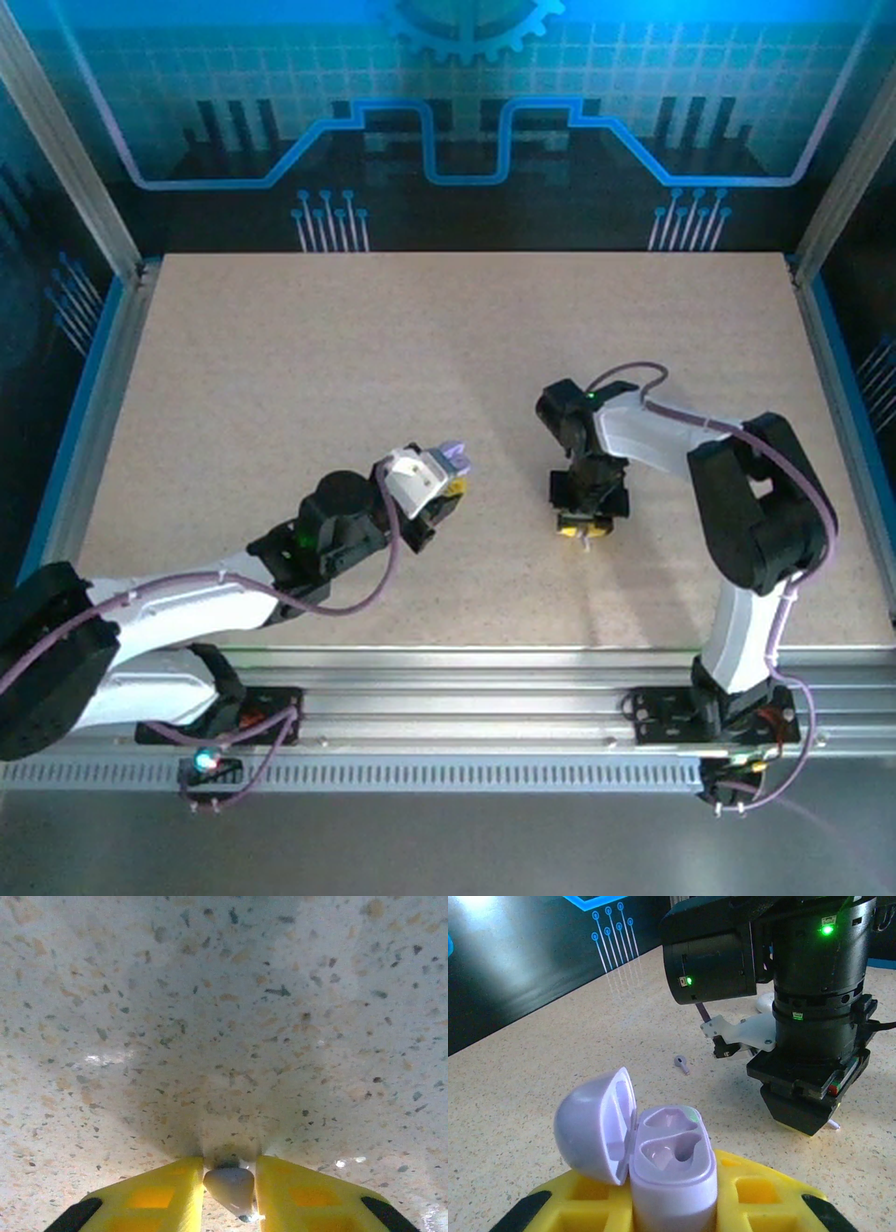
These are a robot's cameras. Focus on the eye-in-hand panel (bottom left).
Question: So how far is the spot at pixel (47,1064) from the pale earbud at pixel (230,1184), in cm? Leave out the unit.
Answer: 6.3

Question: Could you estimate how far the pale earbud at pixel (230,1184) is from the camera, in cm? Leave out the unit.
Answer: 8.7

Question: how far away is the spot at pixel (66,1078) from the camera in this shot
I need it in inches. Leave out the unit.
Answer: 2.8

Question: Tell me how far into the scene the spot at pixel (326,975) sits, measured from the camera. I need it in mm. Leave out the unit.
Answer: 58

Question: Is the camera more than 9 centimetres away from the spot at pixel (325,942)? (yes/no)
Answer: no

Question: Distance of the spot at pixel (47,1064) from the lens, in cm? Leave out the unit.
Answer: 6.9

